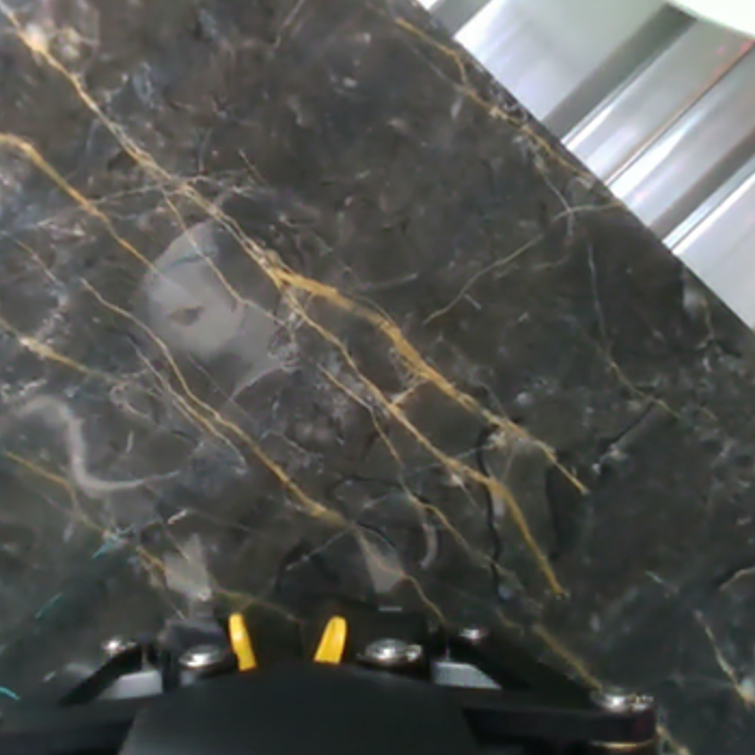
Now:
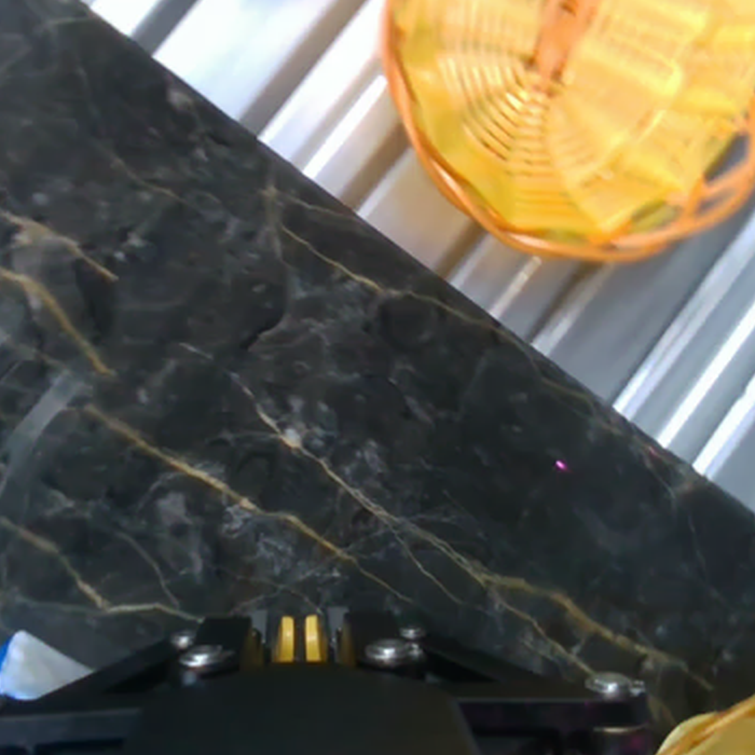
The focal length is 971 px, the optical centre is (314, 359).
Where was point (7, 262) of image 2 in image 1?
[478, 462]
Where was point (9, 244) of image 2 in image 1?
[484, 444]
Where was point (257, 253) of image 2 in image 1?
[749, 481]
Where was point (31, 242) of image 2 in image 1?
[505, 444]
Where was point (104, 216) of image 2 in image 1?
[587, 423]
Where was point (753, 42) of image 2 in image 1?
out of view
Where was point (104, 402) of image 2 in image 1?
[553, 624]
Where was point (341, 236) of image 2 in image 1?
out of view
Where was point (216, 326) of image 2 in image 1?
[688, 557]
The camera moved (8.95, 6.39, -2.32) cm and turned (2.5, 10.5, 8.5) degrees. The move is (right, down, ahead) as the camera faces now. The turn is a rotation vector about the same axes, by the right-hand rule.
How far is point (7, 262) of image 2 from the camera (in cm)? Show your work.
Same point in image 1: (478, 462)
Lens distortion: small
Without the rotation = (478, 462) rotated by (-2.5, -10.5, -8.5) degrees = (316, 491)
Parallax in x = 316 − 7 = 309 px
Pixels from centre = 316 − 314 = 2 px
Depth = (focal length × move right − pixels from centre × move ahead) ÷ parallax = (971 × 8.95 − 2 × (-2.32)) ÷ 309 = (8690.45 − (-4.64)) ÷ 309 = 8695.09 ÷ 309 = 28.1 cm
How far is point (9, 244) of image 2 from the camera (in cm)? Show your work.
Same point in image 1: (484, 444)
Lens distortion: small
Without the rotation = (484, 444) rotated by (-2.5, -10.5, -8.5) degrees = (319, 472)
Parallax in x = 319 − 9 = 310 px
Pixels from centre = 319 − 314 = 5 px
Depth = (focal length × move right − pixels from centre × move ahead) ÷ parallax = (971 × 8.95 − 5 × (-2.32)) ÷ 310 = (8690.45 − (-11.6)) ÷ 310 = 8702.05 ÷ 310 = 28.1 cm
